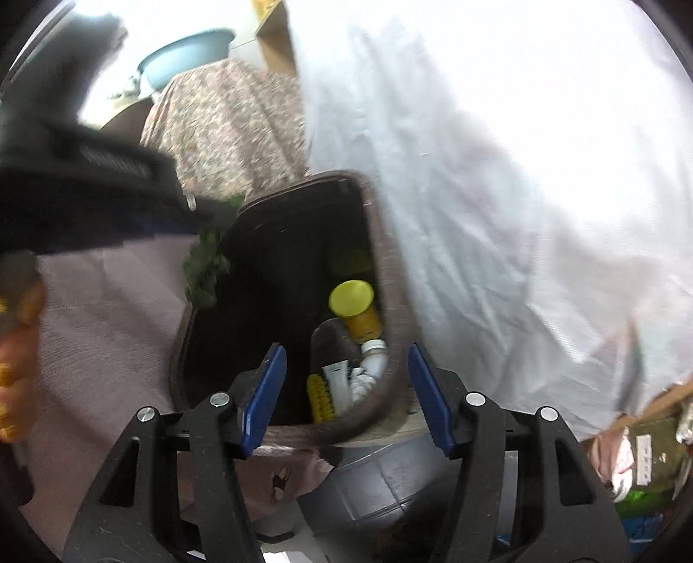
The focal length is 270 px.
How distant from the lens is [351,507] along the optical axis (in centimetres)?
48.7

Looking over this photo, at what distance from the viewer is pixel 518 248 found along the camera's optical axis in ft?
0.49

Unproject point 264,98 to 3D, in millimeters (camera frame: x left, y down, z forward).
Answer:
(233, -518, 604)

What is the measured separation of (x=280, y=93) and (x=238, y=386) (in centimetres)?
81.2

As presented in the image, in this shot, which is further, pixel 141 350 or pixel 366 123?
pixel 366 123

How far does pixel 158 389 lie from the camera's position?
0.562ft

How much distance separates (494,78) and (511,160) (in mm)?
54

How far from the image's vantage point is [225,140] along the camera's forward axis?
615mm

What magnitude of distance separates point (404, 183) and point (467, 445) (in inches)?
11.42

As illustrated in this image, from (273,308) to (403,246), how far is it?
0.22 meters

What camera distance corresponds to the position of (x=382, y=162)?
12.54 inches

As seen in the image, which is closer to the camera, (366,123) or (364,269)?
(366,123)

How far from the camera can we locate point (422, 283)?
0.36 meters

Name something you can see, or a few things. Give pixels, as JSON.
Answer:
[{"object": "blue basin", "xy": [186, 54]}, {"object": "greens", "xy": [206, 269]}]

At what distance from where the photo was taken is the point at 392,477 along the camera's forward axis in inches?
20.37

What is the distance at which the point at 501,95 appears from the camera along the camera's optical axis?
110 millimetres

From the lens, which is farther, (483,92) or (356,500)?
(356,500)

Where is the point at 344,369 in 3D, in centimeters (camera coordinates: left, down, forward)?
(0.4, 14.1, 41.2)
